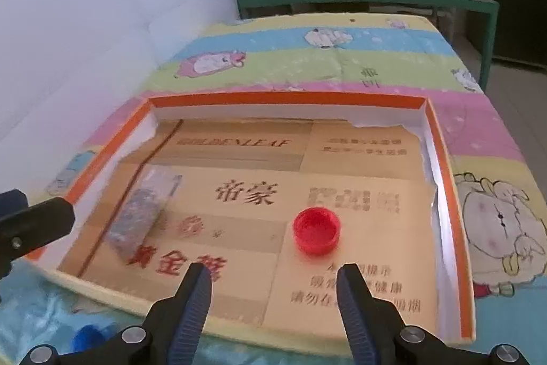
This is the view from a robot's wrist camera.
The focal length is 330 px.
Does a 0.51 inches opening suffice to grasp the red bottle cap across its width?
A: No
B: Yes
A: No
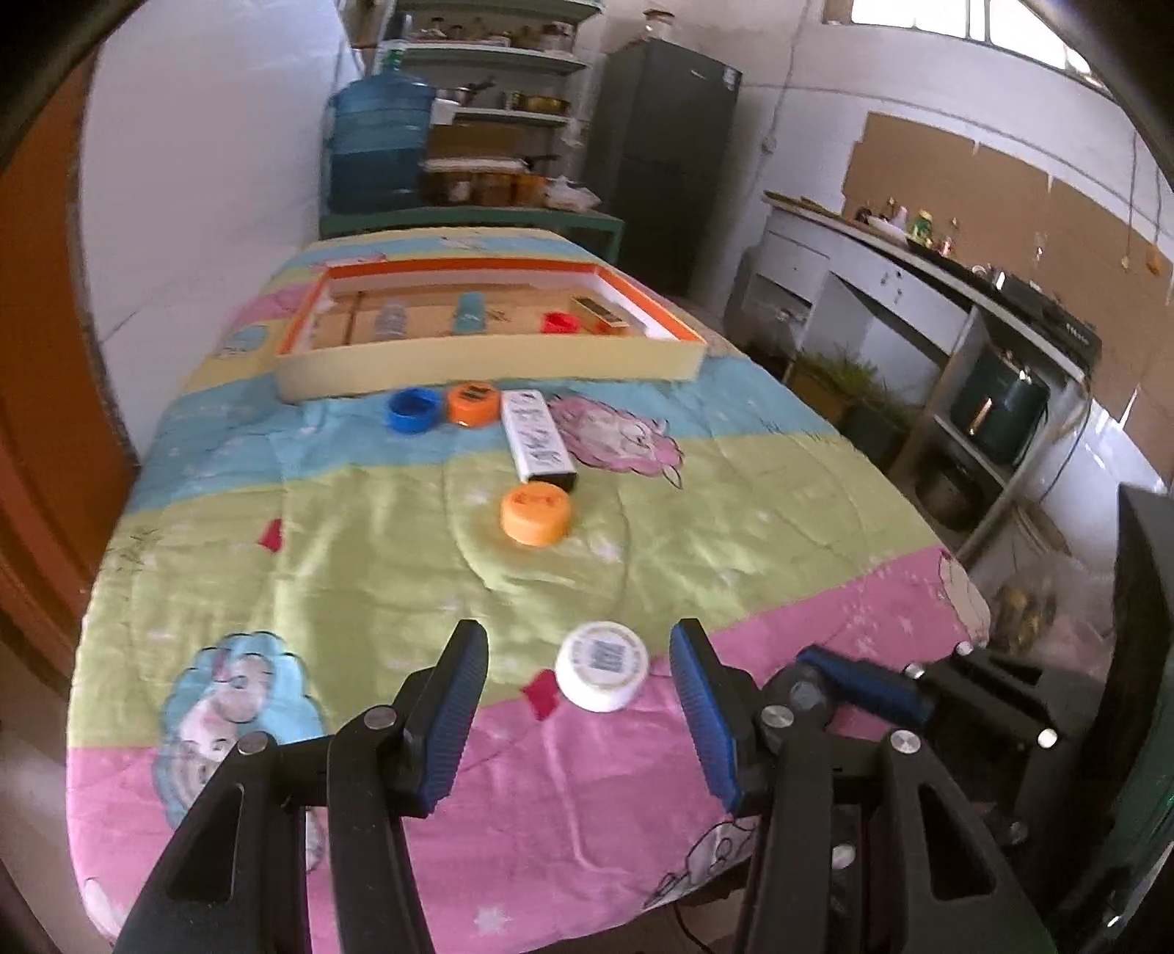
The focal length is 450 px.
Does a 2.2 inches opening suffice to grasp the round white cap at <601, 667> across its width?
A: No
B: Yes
B: Yes
